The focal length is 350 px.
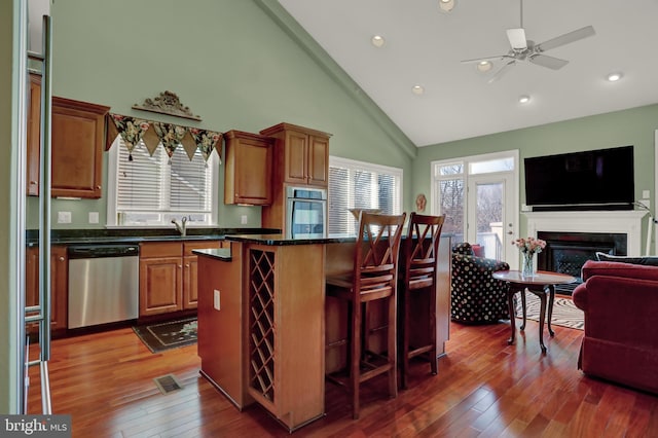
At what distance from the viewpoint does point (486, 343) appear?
10.7 ft

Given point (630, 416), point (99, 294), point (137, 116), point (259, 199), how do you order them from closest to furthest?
point (630, 416), point (99, 294), point (137, 116), point (259, 199)

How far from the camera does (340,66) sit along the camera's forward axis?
624 cm

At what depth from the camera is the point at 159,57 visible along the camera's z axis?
4359 mm

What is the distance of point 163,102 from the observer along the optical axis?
4.37 metres

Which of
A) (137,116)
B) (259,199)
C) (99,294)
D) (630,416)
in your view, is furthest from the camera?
(259,199)

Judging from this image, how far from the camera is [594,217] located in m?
5.48

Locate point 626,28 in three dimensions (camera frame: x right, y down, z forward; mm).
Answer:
(3522, -2257, 4117)

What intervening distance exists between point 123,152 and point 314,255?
3.35 m

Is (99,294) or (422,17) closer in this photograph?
(99,294)

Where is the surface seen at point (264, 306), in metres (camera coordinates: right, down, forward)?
(-0.36, 0.50, 1.97)

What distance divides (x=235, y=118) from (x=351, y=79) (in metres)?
2.50

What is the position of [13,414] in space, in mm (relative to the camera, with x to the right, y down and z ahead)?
(-775, 482, 855)

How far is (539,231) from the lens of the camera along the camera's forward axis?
605 cm

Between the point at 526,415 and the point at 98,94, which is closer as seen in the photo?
the point at 526,415

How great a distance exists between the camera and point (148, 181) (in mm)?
4352

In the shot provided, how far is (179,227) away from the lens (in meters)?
4.43

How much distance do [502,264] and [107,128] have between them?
4.71m

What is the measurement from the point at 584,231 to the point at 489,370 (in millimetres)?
4168

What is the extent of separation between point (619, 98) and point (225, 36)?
5797 millimetres

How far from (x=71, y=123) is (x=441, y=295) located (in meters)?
3.95

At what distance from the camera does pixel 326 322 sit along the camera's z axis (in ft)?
8.08

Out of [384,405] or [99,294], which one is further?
[99,294]
